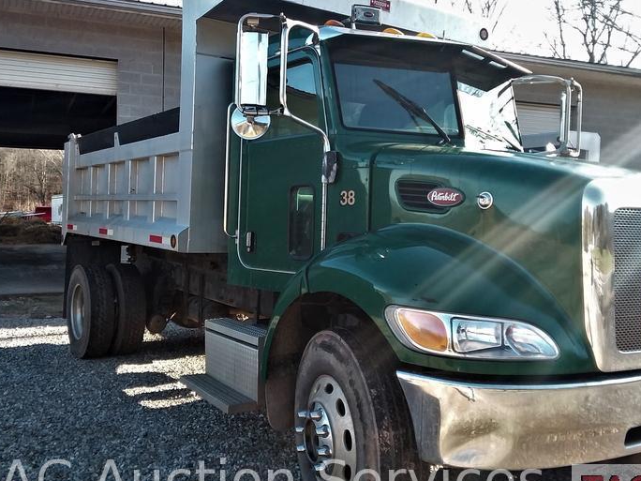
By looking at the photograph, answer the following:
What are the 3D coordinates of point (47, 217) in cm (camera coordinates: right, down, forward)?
(-1448, -119, 3446)

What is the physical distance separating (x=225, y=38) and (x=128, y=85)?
7.33 m

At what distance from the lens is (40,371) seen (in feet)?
20.5

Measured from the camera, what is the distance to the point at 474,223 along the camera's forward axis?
3048 mm

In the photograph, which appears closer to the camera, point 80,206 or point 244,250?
point 244,250

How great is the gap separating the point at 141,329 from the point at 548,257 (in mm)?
4901

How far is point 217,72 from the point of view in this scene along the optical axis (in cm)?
477

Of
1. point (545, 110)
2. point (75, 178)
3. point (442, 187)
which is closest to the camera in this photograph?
point (442, 187)

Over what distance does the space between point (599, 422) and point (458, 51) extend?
7.67ft

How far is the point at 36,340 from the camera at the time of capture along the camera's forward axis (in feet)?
25.6

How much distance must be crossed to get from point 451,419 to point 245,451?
2092 millimetres

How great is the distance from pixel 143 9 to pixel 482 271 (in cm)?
938

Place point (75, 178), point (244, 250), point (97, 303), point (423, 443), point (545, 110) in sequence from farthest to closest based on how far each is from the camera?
point (545, 110)
point (75, 178)
point (97, 303)
point (244, 250)
point (423, 443)

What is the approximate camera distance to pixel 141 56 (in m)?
11.5

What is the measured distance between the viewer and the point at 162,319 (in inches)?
271

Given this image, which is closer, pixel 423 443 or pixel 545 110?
pixel 423 443

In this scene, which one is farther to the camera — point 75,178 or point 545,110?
point 545,110

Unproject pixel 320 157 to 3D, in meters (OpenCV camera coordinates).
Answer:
(0.00, -0.48, 3.86)

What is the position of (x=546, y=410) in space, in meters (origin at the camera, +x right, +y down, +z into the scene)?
(0.87, 0.65, 2.54)

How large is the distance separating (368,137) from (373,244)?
0.84 m

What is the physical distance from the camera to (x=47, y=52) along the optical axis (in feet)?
35.9

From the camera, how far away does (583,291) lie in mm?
2707

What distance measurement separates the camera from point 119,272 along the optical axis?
674cm
